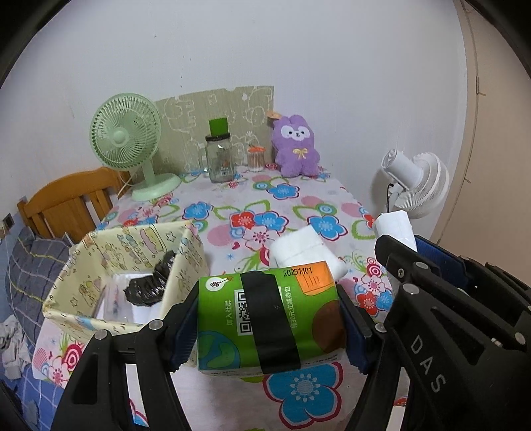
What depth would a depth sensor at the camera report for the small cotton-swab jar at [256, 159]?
I'd estimate 61.3 cm.
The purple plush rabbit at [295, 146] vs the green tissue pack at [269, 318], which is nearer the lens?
The green tissue pack, I think.
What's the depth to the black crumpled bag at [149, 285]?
23.7 cm, roughly.
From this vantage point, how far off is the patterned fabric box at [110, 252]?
Roughly 25.1 cm from the viewpoint.
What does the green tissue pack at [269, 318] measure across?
Approximately 1.8 cm.
